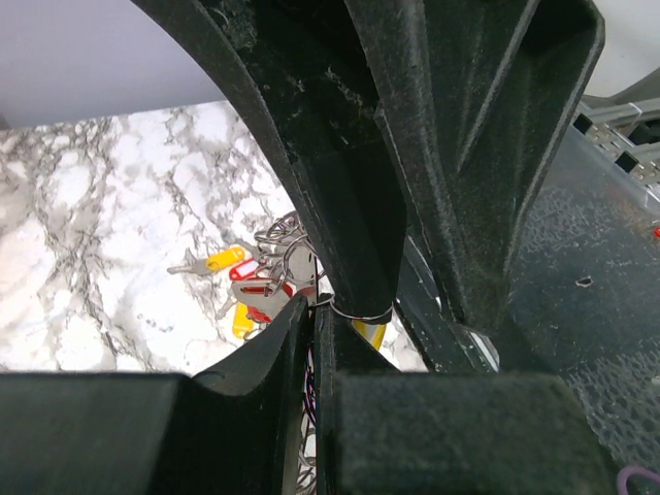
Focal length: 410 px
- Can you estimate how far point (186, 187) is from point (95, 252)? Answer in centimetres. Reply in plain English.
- The actual distance between point (95, 252) and point (186, 187) is close to 14.4 centimetres.
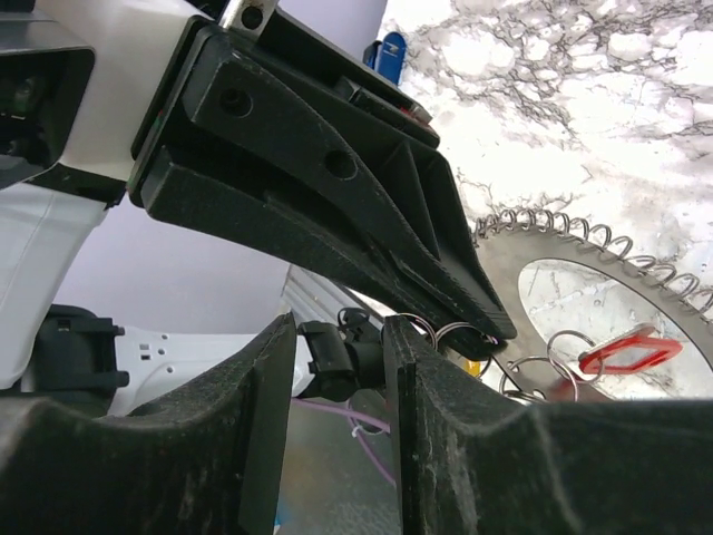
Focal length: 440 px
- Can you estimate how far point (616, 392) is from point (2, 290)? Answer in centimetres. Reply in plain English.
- The actual distance between point (2, 290) and point (616, 392) is close to 44.8 centimetres.
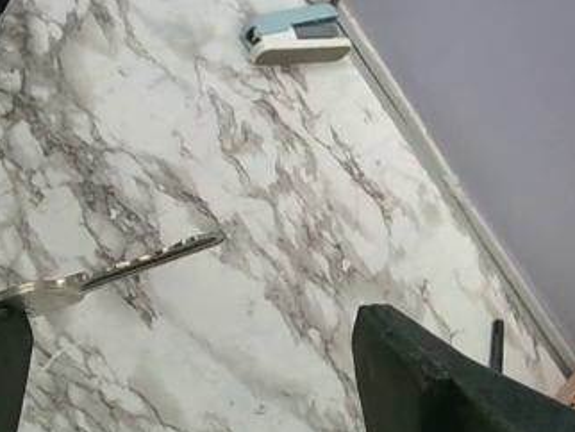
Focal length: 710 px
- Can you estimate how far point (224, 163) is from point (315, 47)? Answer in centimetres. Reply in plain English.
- The actual distance between point (315, 47) and point (224, 163) is close to 14.9 centimetres.
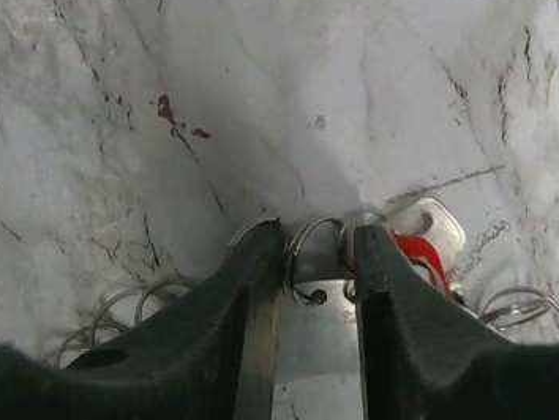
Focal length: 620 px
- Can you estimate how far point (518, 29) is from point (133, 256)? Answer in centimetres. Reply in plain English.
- The actual distance between point (133, 256) and point (518, 29) is close to 10.9 centimetres.
